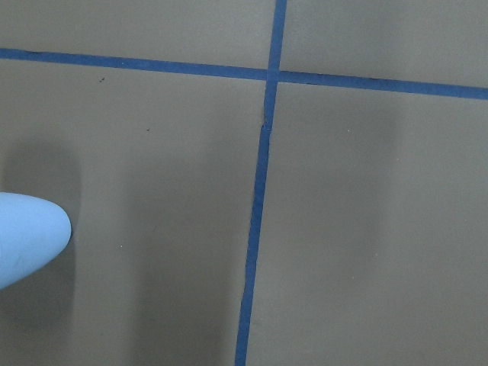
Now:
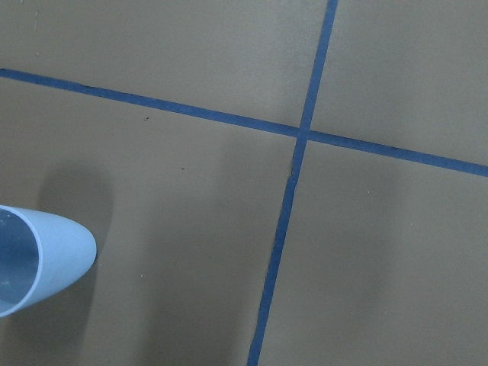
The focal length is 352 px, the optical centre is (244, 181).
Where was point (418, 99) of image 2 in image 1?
[396, 21]
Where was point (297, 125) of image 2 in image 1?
[265, 66]
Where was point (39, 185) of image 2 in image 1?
[1, 166]
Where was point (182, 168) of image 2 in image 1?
[148, 129]
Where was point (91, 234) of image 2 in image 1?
[62, 210]
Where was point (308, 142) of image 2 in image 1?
[279, 84]
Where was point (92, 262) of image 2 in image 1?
[68, 239]
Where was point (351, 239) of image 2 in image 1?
[335, 182]
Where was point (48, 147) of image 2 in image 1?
[3, 124]
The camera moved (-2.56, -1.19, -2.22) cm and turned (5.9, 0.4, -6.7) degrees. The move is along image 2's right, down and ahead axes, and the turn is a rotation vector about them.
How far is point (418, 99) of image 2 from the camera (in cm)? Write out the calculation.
In image 1: (396, 21)
Lens distortion: small
With the camera's turn undone = (396, 21) rotated by (-5.9, -0.4, 6.7) degrees = (402, 81)
Parallax in y = 81 - 99 = -18 px
Pixels from centre = 81 - 181 = -100 px
Depth = (focal length · move down - pixels from centre · move ahead) / parallax = (352 · (-1.19) - (-100) · (-2.22)) / (-18) = (-418.88 - 222) / (-18) = -640.88 / (-18) = 35.6 cm
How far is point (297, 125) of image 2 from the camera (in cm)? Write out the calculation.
In image 1: (265, 66)
Lens distortion: small
With the camera's turn undone = (265, 66) rotated by (-5.9, -0.4, 6.7) degrees = (273, 108)
Parallax in x = 273 - 297 = -24 px
Pixels from centre = 273 - 244 = 29 px
Depth = (focal length · move right - pixels from centre · move ahead) / parallax = (352 · (-2.56) - 29 · (-2.22)) / (-24) = (-901.12 - (-64.38)) / (-24) = -836.74 / (-24) = 34.9 cm
